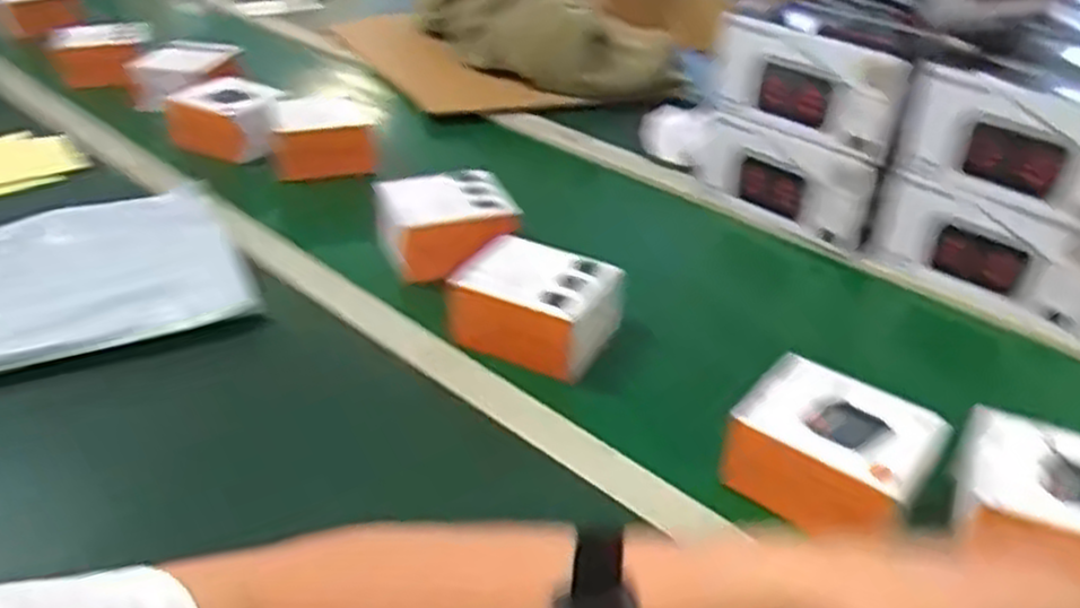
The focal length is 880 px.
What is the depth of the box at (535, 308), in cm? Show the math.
Edge pixels: (449, 277), (615, 332)
Real span ≈ 15.3 cm
Span in pixels = sqrt((615 - 449)^2 + (332 - 277)^2) = 175 px
Distance = focal length * real span / span in pixels = 880 * 15.3 / 175 = 76.9 cm
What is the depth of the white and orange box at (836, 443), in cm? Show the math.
Edge pixels: (730, 411), (917, 489)
Real span ≈ 14.3 cm
Span in pixels = sqrt((917 - 730)^2 + (489 - 411)^2) = 203 px
Distance = focal length * real span / span in pixels = 880 * 14.3 / 203 = 62.0 cm
